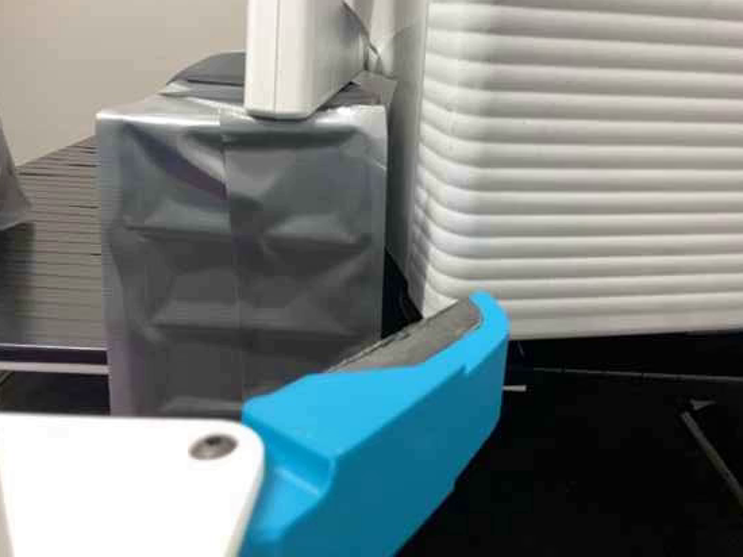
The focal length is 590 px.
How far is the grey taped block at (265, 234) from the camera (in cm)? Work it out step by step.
Actual span ~ 9.9 cm
Endpoints: (102, 241), (384, 230)
Apparent span = sqrt((384 - 102)**2 + (241 - 230)**2) = 282 px
Distance = focal length * actual span / apparent span = 590 * 9.9 / 282 = 20.7 cm
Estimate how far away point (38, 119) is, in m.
0.933
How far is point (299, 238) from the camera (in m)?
0.205
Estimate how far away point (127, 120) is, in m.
0.193
